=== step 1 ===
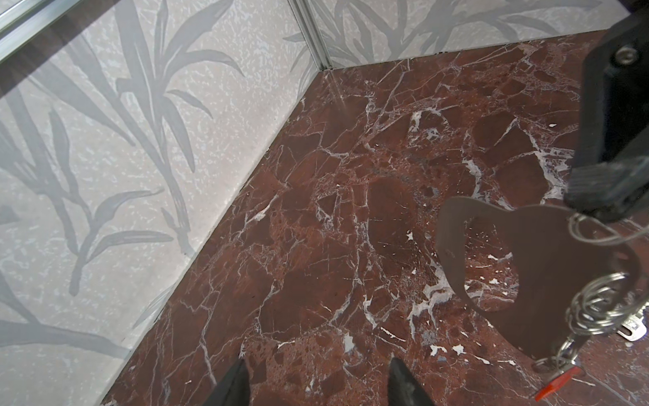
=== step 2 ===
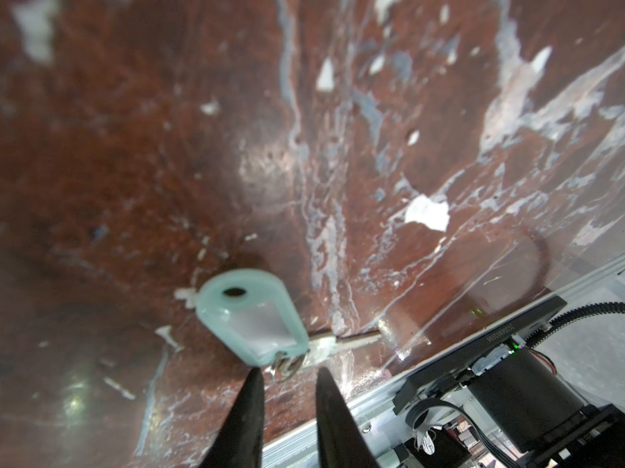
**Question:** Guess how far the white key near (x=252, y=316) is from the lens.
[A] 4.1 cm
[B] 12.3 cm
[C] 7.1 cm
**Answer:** [C]

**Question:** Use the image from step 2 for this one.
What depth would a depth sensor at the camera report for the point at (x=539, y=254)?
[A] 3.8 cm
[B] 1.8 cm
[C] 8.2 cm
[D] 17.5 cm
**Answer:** [D]

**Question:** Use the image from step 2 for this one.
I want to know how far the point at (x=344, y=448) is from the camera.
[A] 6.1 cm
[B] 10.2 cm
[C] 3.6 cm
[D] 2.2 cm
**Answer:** [A]

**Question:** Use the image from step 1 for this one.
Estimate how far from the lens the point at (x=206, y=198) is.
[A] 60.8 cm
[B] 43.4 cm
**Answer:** [A]

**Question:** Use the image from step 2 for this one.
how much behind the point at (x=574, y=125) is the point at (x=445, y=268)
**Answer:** 2.5 cm

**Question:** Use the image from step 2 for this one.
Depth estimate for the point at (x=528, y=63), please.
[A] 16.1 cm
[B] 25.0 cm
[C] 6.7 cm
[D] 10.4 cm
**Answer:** [C]

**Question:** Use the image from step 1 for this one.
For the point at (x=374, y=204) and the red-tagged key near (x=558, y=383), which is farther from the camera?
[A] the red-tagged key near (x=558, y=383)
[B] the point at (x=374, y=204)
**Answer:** [B]

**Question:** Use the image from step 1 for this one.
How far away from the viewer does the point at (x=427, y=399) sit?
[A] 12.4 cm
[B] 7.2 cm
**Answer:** [B]

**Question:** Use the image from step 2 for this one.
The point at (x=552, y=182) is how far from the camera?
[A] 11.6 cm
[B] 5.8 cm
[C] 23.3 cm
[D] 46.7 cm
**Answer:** [A]

